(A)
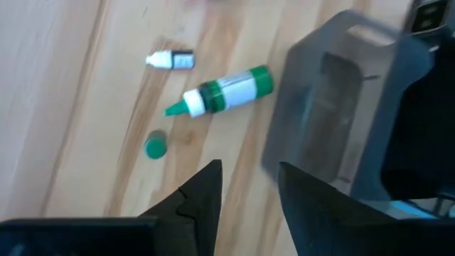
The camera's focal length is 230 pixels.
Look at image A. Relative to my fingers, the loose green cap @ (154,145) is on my left.
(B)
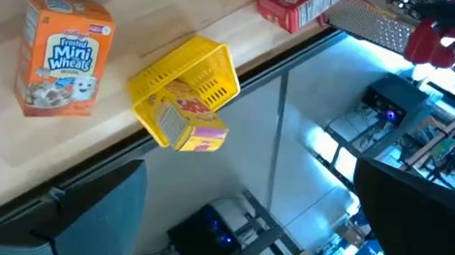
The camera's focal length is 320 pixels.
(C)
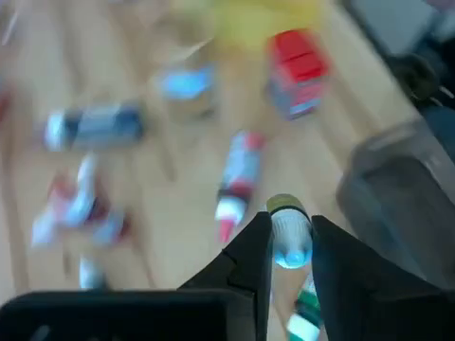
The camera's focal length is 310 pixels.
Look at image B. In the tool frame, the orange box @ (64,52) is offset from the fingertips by 17.6 cm to the left, 0.9 cm up and 22.2 cm forward.
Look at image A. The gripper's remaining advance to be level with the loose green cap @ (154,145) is 10.0 cm.
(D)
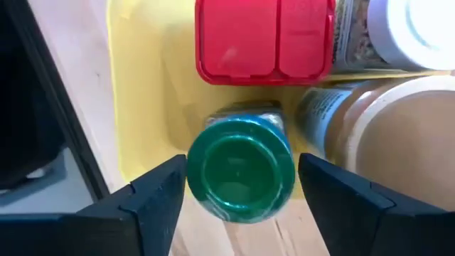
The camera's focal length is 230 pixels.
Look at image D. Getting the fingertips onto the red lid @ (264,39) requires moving 0.8 cm to the right, 5.5 cm up and 2.3 cm forward.
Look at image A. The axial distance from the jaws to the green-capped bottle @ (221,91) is 14.0 cm.
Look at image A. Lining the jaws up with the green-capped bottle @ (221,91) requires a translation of 1.9 cm to the left and 1.2 cm up.
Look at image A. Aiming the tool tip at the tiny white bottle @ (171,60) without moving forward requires 7.0 cm to the left and 4.2 cm up.
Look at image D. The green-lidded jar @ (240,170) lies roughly 1.4 cm from the fingertips.
